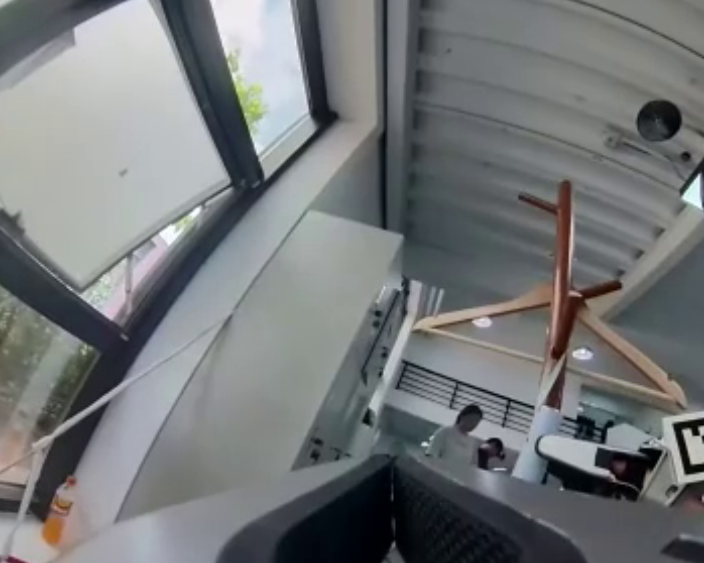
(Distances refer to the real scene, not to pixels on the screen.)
Find the distance between the point at (307,182) and the point at (190,224). Answer in a sentence. Answer: It comes to 0.54 metres.
Tell me how far into the scene the point at (190,224) sits, measured from the camera. Tell me briefly. Answer: Looks like 1.25 metres.
For this image, is the point at (216,388) less than 0.36 metres away from the camera? Reply YES or NO. Answer: NO.
Give the depth of the point at (382,360) relative to the camera. Tell me briefly. Answer: 1.39 metres, roughly.
What depth does the camera see the point at (354,93) at? Tell me briefly. Answer: Roughly 1.57 metres.
What's the camera depth reading for the point at (307,182)? Tell me briefly. Answer: Depth: 1.39 metres.
